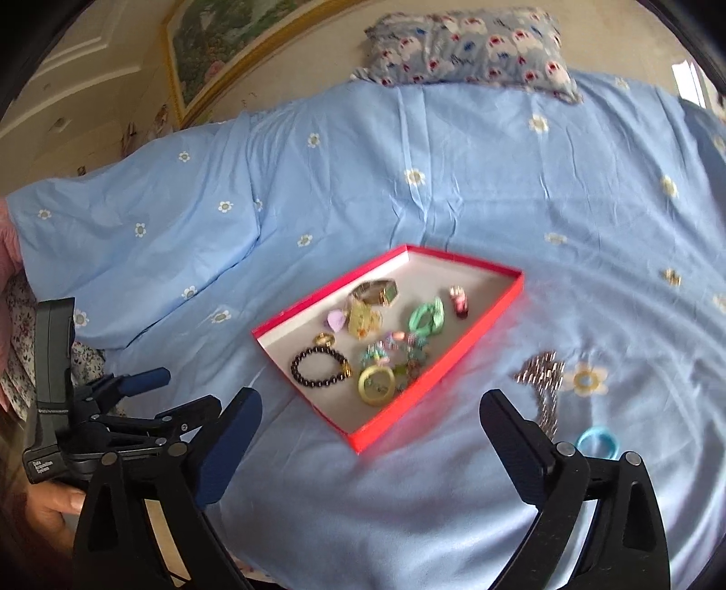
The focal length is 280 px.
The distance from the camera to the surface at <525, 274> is 33 cm.
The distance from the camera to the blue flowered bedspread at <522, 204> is 46 cm.
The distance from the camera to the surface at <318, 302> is 38 cm.
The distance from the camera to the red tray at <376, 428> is 19 cm.
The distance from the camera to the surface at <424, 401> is 22 cm.
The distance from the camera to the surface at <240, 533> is 14 cm.
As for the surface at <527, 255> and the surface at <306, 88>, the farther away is the surface at <306, 88>.
